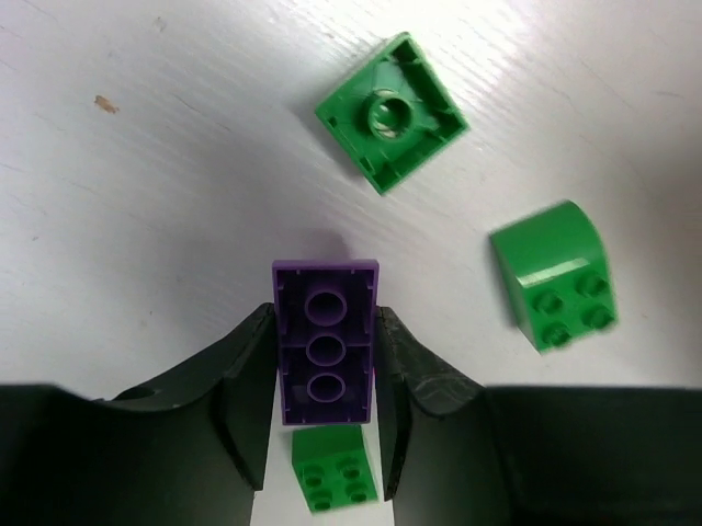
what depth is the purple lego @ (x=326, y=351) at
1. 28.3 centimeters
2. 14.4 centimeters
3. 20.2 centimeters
2.
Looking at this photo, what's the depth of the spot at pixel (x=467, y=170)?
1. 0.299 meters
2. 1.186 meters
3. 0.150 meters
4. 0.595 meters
3.
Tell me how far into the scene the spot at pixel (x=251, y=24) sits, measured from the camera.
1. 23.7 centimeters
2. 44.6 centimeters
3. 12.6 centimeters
3.
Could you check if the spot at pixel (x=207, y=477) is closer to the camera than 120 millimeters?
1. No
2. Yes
2.
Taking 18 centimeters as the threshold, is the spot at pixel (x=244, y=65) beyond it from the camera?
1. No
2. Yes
1.
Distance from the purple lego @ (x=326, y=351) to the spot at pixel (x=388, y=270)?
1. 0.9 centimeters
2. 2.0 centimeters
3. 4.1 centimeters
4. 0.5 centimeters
3.
